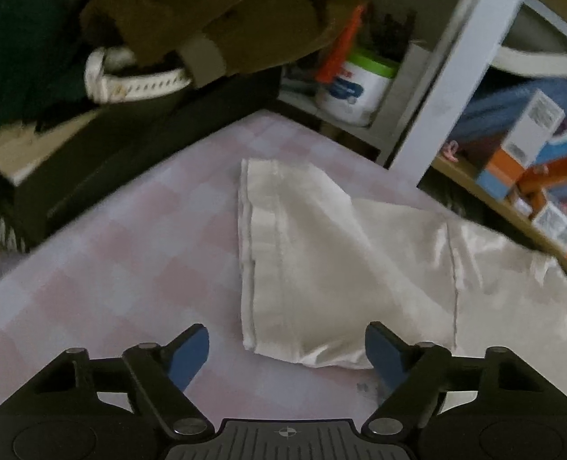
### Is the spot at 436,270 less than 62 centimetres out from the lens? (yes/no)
Yes.

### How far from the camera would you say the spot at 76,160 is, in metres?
0.204 metres or so.

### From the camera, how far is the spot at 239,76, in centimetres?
The depth is 30.8 centimetres.

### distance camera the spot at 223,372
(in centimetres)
Roughly 15.4 centimetres from the viewpoint.

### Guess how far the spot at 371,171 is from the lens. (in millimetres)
Around 357 millimetres.

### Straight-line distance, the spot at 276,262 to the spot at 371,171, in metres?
Straight line: 0.194 metres.

